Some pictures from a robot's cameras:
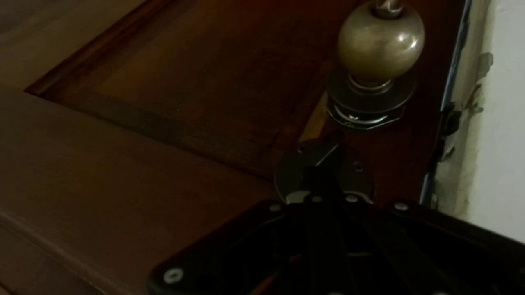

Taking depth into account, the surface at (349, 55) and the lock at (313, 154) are 68 millimetres apart.
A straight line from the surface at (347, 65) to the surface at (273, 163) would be 90 millimetres long.
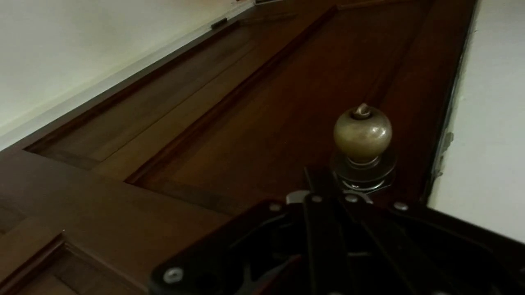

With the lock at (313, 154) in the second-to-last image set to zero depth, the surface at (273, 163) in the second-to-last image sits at 35 millimetres.
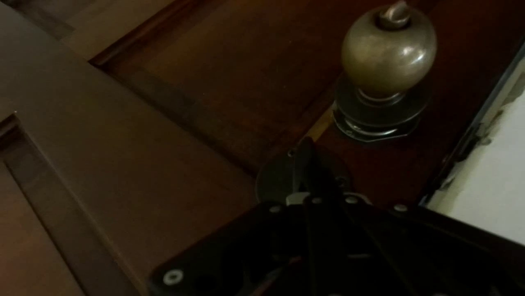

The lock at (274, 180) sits 201 millimetres from the camera.
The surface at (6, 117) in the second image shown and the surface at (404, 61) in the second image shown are 933 millimetres apart.
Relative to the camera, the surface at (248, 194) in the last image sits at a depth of 209 millimetres.
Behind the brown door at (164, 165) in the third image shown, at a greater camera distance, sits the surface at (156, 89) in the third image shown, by 87 millimetres.
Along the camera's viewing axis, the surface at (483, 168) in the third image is 154 millimetres out.
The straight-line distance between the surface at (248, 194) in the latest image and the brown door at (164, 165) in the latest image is 78 millimetres.
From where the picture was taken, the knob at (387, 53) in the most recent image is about 164 millimetres away.
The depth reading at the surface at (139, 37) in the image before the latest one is 1022 millimetres.
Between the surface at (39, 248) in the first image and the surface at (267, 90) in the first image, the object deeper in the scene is the surface at (267, 90) in the first image.
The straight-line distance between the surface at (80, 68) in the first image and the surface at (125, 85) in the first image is 74 millimetres.
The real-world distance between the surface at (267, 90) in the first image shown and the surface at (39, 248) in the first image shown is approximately 218 millimetres.
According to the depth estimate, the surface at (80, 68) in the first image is 350 millimetres from the camera.
